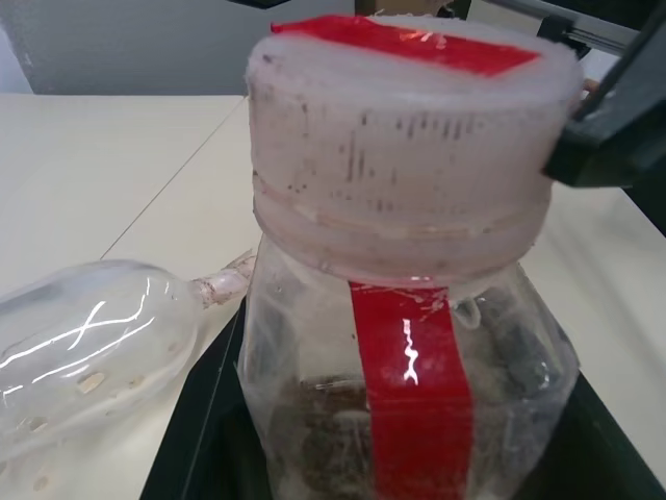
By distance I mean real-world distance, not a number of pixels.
Measured point to point, pixel x=642, y=230 and pixel x=205, y=373 are 34 cm apart.
Between pixel x=205, y=373 and pixel x=600, y=315, the nearer to the camera turns out to be pixel x=205, y=373.
Along the camera's viewing axis, pixel x=225, y=127 is 47 cm out.
Weighing pixel x=642, y=230 against pixel x=266, y=228 for camera distance, the nearer is pixel x=266, y=228.
Taking depth into account, pixel x=57, y=427 and pixel x=600, y=315 are 27 cm apart.
The depth of pixel x=100, y=448 is 16 cm.
